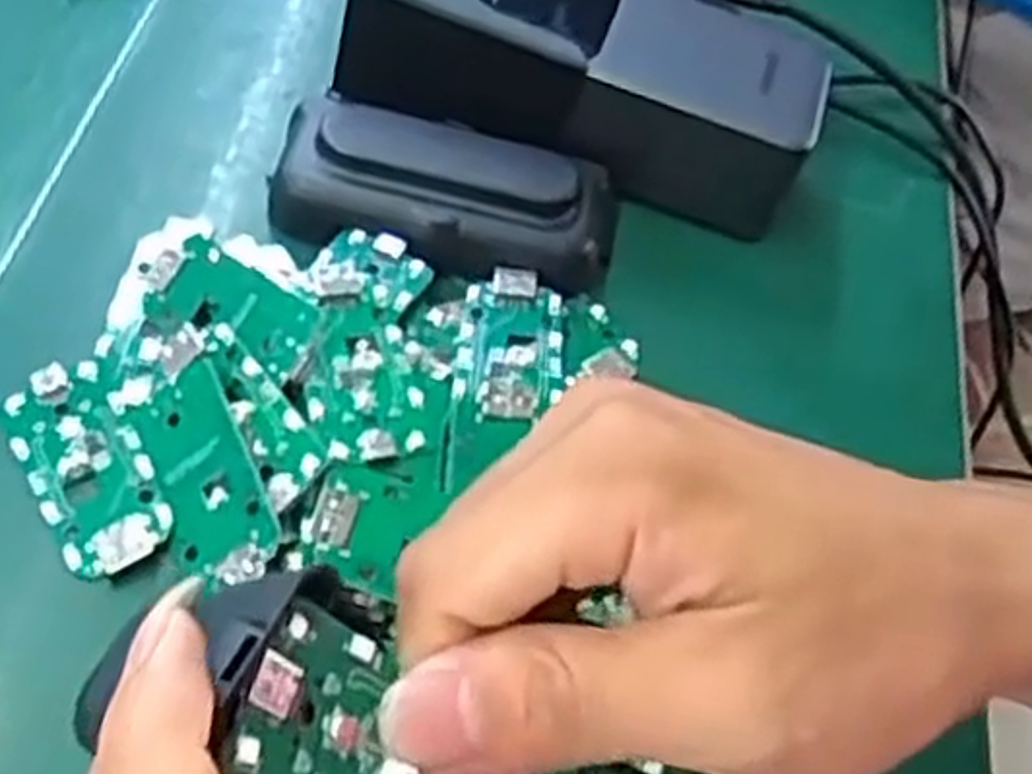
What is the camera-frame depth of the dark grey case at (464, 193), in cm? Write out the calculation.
Edge pixels: (278, 161), (614, 245)
Real size across the line of sight ≈ 11.0 cm
Size in pixels = √((614 - 278)² + (245 - 161)²) = 346 px
Focal length ≈ 1330 px
Depth = focal length × real size / size in pixels = 1330 × 11.0 / 346 = 42.3 cm
